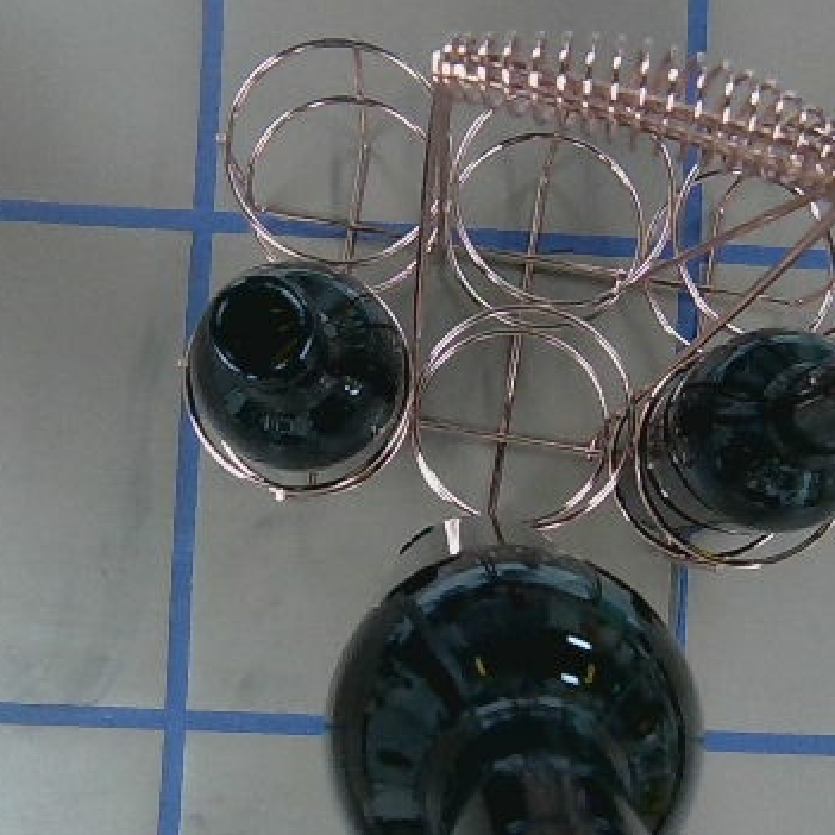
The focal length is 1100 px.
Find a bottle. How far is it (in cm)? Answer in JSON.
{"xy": [298, 358], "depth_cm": 27.8}
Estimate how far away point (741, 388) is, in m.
0.363
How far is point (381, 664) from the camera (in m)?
0.216
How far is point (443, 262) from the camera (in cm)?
53.0
